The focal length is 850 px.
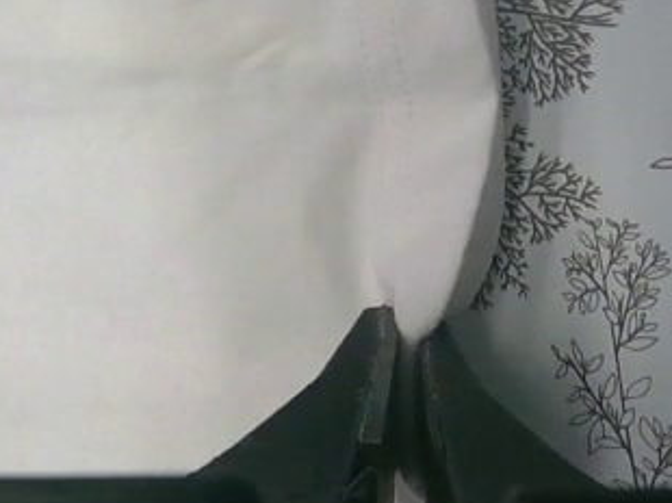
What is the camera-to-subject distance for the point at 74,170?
0.167m

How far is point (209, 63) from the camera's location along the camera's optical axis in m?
0.157

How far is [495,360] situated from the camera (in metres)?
0.149

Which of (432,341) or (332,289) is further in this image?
(332,289)

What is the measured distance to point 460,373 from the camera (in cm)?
11.3

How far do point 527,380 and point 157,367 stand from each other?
70mm

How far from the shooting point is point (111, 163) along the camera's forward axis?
16.4cm

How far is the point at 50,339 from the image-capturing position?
0.172 metres

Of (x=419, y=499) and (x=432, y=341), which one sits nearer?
(x=432, y=341)

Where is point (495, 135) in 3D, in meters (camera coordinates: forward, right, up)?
(0.144, 0.028, 0.020)

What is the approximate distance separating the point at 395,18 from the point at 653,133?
4.8 centimetres

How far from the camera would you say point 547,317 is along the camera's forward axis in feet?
0.480

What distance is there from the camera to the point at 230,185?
0.158m

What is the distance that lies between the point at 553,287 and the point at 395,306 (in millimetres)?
28

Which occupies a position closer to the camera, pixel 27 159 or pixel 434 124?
pixel 434 124

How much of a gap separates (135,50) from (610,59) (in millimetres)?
86

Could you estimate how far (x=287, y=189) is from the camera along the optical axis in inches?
6.11

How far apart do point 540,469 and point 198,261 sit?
0.306 feet

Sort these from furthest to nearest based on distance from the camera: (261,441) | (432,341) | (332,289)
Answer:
(332,289) > (432,341) > (261,441)

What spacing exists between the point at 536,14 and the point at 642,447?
77 millimetres

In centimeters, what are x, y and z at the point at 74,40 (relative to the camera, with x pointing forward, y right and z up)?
(16.3, -4.9, 4.0)

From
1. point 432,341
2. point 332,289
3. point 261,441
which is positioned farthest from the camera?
point 332,289

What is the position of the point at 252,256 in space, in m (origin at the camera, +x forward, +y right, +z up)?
(0.158, -0.015, -0.001)
